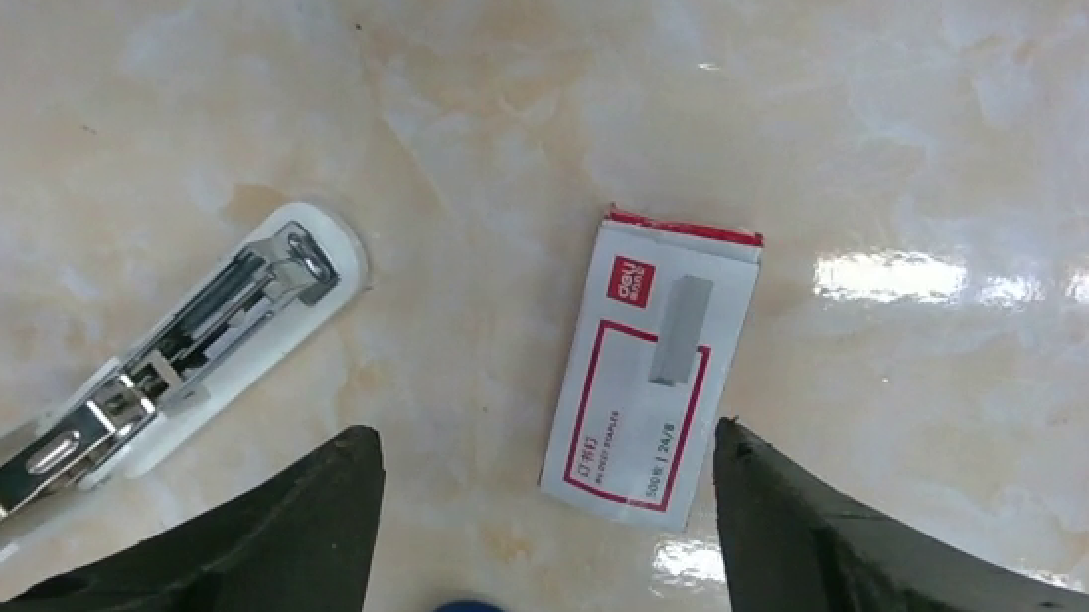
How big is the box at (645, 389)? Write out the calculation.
Actual size ≈ 7.7 cm
Edge pixels: (615, 519), (684, 223)
Size in pixels = √((684 - 615)² + (519 - 223)²) = 304 px
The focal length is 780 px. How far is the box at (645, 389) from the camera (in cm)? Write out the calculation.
Depth = focal length × actual size / size in pixels = 780 × 7.7 / 304 = 19.8 cm
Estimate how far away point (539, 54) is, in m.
0.185
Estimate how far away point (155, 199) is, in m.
0.215
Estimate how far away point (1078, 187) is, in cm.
16.9
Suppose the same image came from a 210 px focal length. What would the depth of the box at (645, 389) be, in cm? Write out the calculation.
Depth = focal length × actual size / size in pixels = 210 × 7.7 / 304 = 5.3 cm
